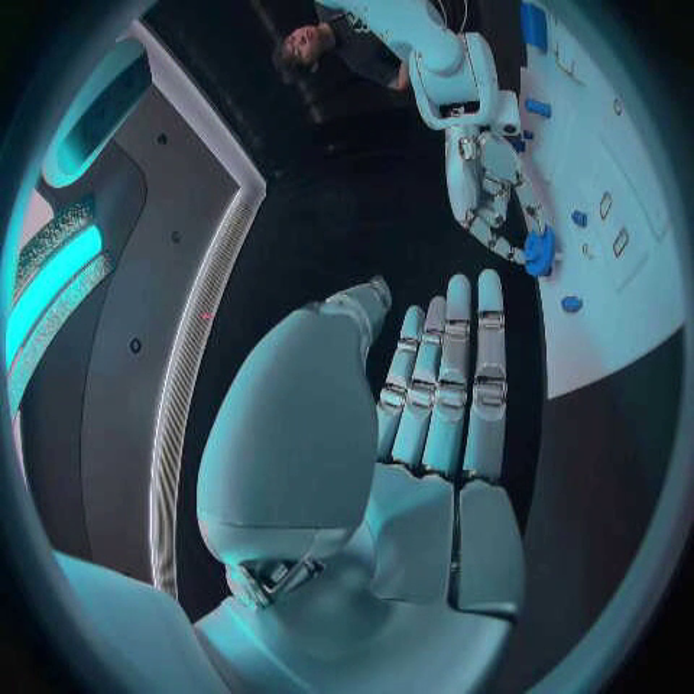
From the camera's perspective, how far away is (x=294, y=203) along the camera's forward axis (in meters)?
1.206

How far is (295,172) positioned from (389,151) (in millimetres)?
851

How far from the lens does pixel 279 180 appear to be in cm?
146.8

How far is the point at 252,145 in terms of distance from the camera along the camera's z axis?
4.255ft

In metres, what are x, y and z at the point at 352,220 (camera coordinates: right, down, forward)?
(0.005, -0.522, 0.914)

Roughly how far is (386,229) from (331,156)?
90.3cm

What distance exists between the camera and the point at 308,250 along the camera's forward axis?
974 mm

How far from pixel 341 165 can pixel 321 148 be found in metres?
0.368

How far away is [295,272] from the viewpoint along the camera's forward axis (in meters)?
0.963

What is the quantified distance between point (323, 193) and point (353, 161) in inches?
11.50

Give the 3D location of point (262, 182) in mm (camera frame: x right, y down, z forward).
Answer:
(-896, -1331, 1565)

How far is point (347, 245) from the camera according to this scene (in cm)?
87.6

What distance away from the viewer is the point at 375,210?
2.865 feet

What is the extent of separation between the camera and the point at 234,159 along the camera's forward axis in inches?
48.78

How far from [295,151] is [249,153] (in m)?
0.494

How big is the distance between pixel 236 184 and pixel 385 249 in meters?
1.603

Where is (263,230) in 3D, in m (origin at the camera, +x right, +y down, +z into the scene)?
(-0.653, -0.700, 1.262)

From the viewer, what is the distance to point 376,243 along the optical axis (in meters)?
0.813
